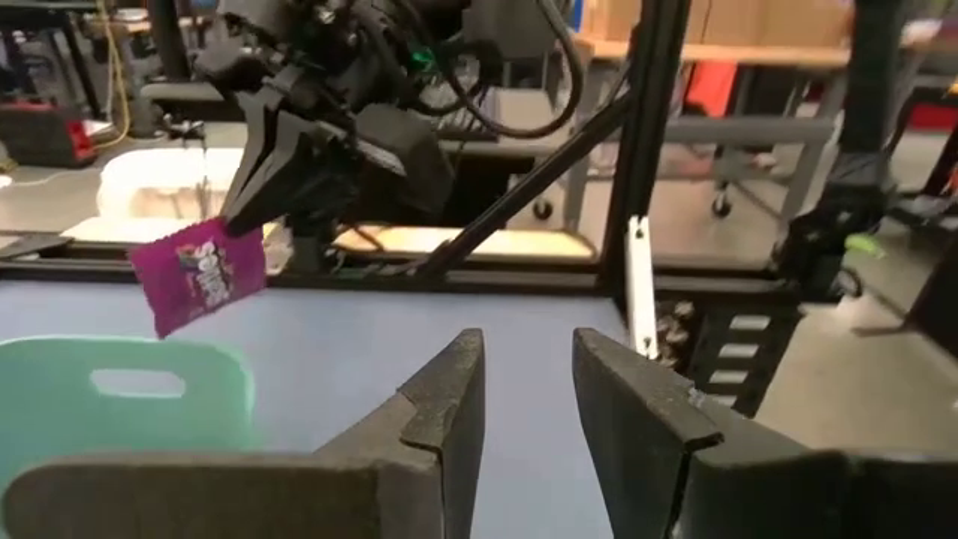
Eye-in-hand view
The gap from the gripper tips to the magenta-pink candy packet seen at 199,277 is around 24.0 centimetres.
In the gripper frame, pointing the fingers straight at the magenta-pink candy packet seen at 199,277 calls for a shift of 17.3 centimetres to the left and 4.1 centimetres down.
